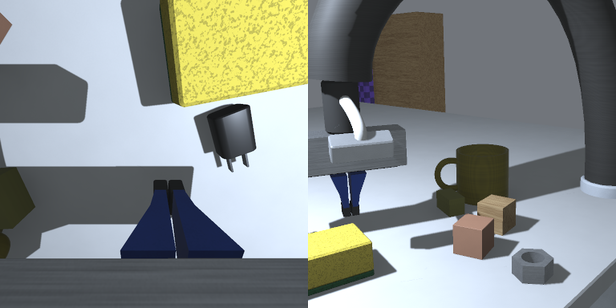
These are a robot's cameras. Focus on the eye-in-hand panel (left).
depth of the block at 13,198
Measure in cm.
13.0 cm

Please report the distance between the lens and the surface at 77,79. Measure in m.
0.108 m

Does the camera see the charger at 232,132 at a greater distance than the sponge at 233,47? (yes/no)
yes

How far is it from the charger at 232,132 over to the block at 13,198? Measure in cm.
19.1 cm

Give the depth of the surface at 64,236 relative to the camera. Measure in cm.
16.9 cm

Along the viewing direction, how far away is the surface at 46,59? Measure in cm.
10.3 cm

